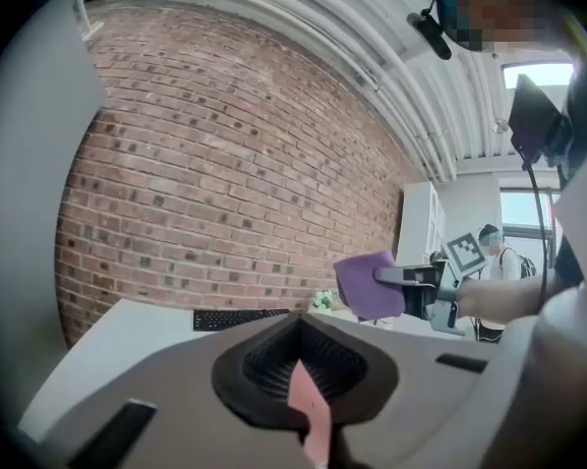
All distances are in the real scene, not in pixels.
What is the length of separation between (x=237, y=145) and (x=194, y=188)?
0.26m

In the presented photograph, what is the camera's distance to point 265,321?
9.3 centimetres

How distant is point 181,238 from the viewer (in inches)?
20.36

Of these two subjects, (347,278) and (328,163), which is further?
(328,163)

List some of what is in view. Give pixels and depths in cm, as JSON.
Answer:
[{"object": "cloth", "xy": [370, 285], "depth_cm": 26.2}]

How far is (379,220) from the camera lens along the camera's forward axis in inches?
46.30

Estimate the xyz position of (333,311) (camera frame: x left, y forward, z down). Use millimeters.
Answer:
(-253, 896, 496)

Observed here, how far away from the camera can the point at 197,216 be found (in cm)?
54.5

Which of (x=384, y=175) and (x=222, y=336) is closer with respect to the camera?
(x=222, y=336)

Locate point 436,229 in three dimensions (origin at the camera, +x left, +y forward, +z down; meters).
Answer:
(-1.548, 1.290, -0.071)

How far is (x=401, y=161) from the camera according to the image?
1.41m

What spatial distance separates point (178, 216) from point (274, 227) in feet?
1.32

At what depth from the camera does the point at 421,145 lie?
139.7 cm

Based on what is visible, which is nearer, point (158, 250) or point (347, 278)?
point (347, 278)

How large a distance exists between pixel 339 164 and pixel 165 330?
1.16m

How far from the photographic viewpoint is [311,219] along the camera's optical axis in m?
0.82

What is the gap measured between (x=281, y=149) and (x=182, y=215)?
1.754ft

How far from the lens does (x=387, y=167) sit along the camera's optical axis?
123.1cm
